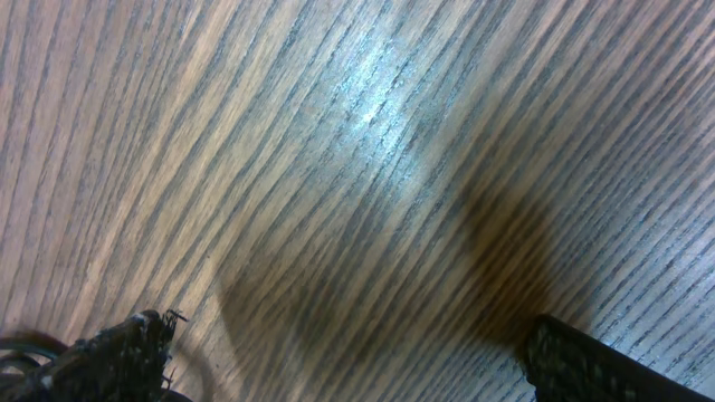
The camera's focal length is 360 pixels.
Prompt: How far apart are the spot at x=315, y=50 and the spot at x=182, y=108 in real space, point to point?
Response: Around 5 cm

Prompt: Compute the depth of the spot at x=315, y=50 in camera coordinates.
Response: Around 10 cm

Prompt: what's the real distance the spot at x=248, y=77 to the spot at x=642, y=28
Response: Around 10 cm

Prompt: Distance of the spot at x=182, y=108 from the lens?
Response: Around 11 cm

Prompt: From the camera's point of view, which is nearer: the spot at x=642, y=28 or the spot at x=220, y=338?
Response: The spot at x=642, y=28

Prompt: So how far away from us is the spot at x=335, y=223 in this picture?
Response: Around 11 cm

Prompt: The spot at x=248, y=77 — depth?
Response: Around 11 cm

